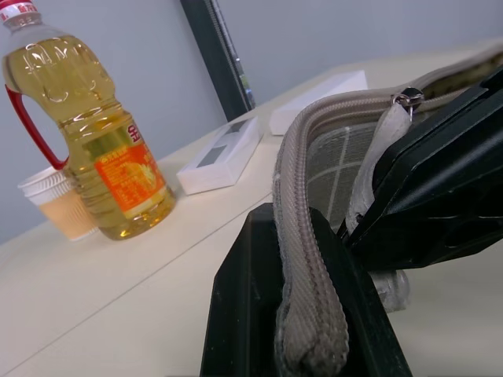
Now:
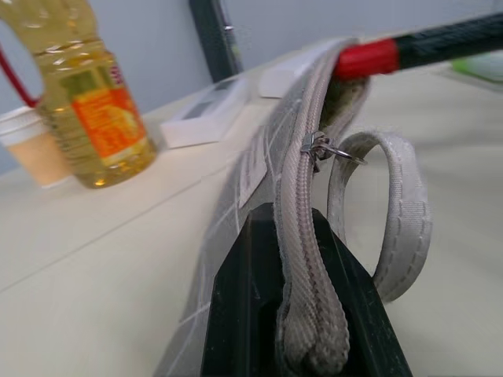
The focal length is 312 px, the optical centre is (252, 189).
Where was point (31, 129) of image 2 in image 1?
[58, 189]
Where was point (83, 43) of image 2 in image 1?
[103, 109]
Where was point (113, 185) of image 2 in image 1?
[136, 236]
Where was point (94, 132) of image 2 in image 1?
[116, 188]
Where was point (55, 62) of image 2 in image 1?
[79, 129]
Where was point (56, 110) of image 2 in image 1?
[80, 171]
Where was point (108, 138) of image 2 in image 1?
[129, 192]
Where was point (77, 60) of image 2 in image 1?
[98, 125]
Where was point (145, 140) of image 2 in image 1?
[163, 190]
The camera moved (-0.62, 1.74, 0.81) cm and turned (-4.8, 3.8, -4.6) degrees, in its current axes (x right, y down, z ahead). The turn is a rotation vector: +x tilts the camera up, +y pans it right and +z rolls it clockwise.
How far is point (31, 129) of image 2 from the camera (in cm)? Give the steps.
In image 1: (58, 189)
Lens distortion: small
Without the rotation = (58, 189) rotated by (4.8, -3.8, 4.6) degrees = (29, 145)
Shift in y = 145 − 129 = 16 px
Pixels from centre = 145 − 189 = -44 px
Depth = (focal length × move down − pixels from centre × move ahead) ÷ shift = (312 × 1.74 − (-44) × 0.81) ÷ 16 = (542.88 − (-35.64)) ÷ 16 = 578.52 ÷ 16 = 36.2 cm
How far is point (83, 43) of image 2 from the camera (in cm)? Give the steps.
In image 1: (103, 109)
Lens distortion: small
Without the rotation = (103, 109) rotated by (4.8, -3.8, 4.6) degrees = (81, 64)
Shift in y = 64 − 43 = 21 px
Pixels from centre = 64 − 189 = -125 px
Depth = (focal length × move down − pixels from centre × move ahead) ÷ shift = (312 × 1.74 − (-125) × 0.81) ÷ 21 = (542.88 − (-101.25)) ÷ 21 = 644.13 ÷ 21 = 30.7 cm
